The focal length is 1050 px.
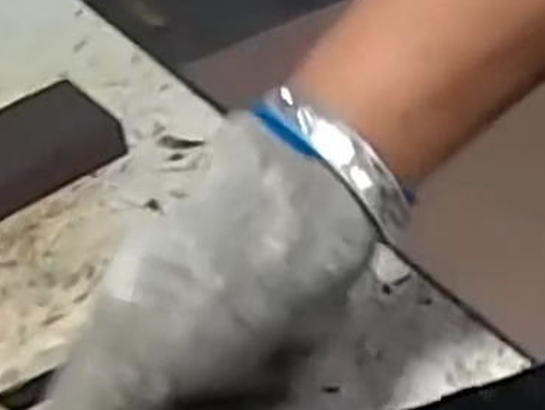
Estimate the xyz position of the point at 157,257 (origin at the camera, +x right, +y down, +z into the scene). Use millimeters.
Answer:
(-33, 15, 302)

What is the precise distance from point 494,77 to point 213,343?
11.9 cm

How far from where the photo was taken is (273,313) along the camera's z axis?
0.31 metres

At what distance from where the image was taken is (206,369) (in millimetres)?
302

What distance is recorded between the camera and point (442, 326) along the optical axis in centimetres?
50.9

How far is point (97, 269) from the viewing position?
57.4 centimetres

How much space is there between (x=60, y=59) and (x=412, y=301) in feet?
1.09

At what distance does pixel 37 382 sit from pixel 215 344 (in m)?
0.22

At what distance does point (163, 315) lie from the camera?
0.970ft

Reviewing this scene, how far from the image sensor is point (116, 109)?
0.68m

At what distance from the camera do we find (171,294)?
0.975 ft

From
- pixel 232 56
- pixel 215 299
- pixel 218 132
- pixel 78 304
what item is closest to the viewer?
pixel 215 299

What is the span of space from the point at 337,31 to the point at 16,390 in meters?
0.26

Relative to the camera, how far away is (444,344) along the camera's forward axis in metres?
0.49

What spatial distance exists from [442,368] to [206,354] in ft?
0.68

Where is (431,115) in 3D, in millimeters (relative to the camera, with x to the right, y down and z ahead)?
(49, -28, 324)

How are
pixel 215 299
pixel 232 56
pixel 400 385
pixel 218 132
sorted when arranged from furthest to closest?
pixel 232 56 > pixel 218 132 > pixel 400 385 > pixel 215 299

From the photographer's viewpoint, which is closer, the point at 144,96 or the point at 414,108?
the point at 414,108

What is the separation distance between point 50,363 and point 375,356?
15.4 centimetres

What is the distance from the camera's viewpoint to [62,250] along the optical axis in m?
0.58

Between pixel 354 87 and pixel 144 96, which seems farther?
pixel 144 96

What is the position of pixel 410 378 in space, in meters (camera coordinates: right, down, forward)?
(0.062, 0.077, 0.475)

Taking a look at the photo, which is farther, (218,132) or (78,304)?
(218,132)
